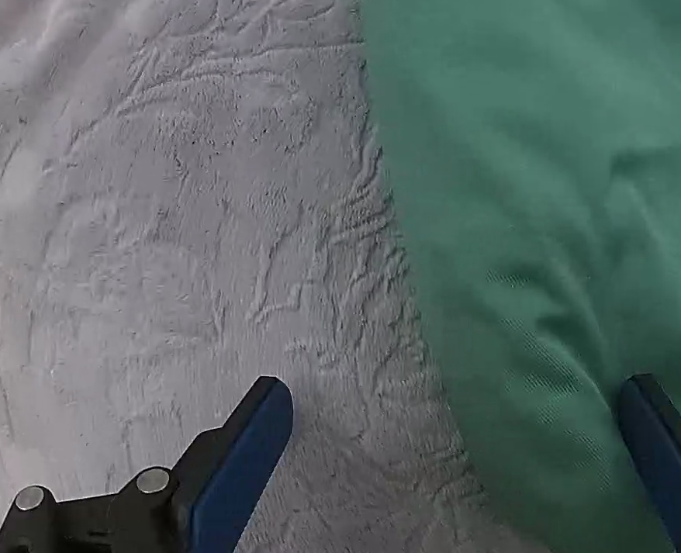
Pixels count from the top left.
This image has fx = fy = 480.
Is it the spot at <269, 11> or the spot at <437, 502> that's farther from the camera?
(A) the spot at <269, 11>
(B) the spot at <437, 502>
(A) the spot at <269, 11>
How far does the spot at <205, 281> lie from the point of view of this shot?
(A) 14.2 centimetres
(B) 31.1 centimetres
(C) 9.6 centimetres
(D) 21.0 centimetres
(A) 14.2 centimetres
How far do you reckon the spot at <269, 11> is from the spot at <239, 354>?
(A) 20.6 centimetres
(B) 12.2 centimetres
(B) 12.2 centimetres
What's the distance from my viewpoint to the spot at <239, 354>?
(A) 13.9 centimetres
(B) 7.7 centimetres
(A) 13.9 centimetres
